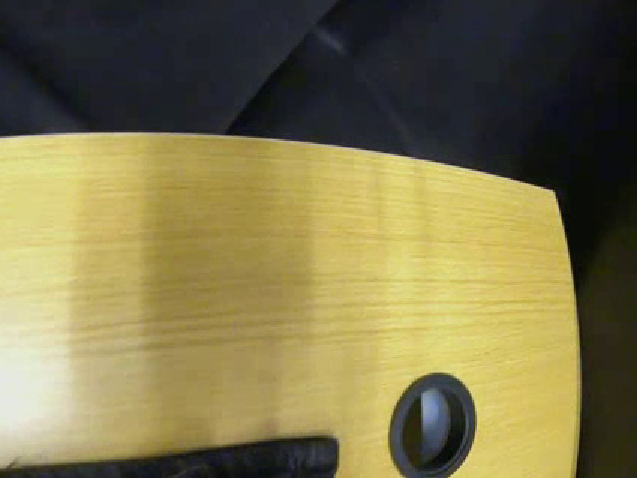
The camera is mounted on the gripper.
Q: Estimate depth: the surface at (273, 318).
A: 18.2 cm
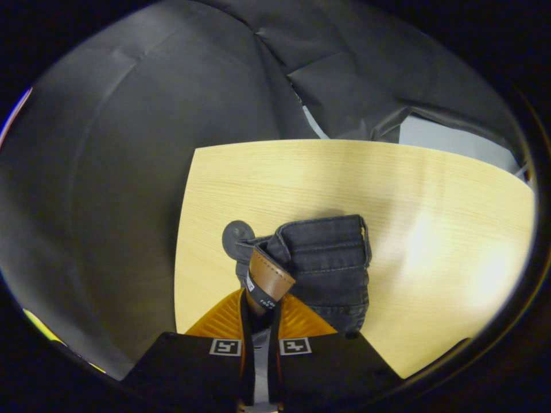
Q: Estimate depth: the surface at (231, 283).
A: 22.4 cm
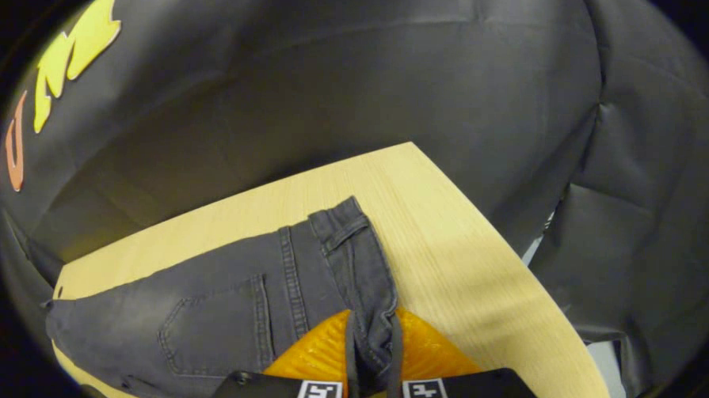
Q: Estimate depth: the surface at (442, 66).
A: 22.2 cm
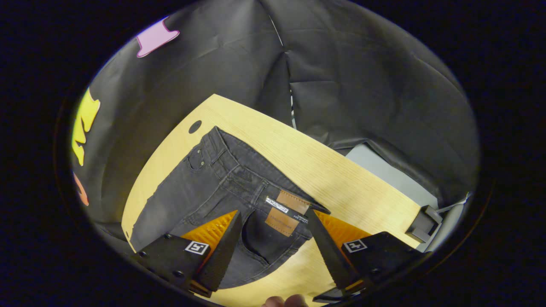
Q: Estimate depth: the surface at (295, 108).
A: 82.1 cm
